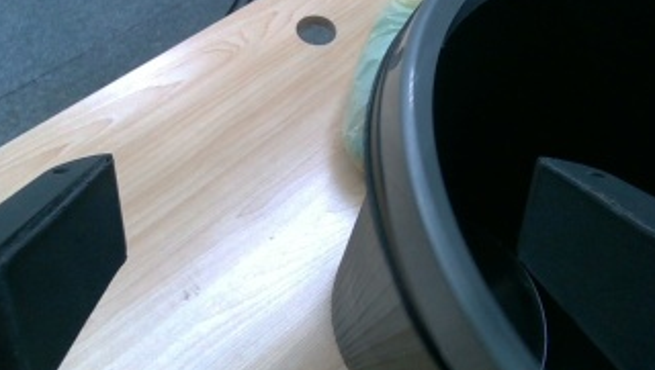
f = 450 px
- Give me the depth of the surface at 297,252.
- Roughly 411 mm
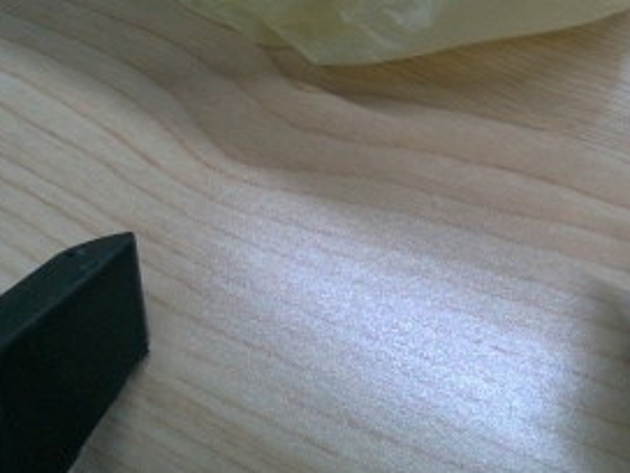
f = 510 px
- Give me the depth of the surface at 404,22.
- Roughly 112 mm
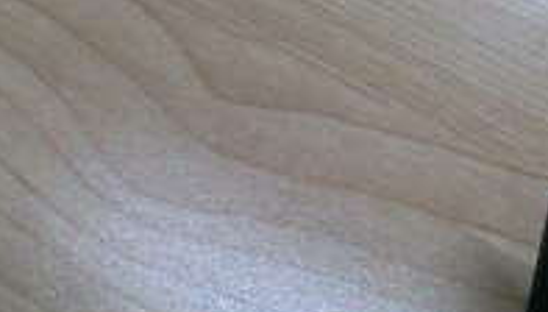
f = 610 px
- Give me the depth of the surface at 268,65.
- Roughly 121 mm
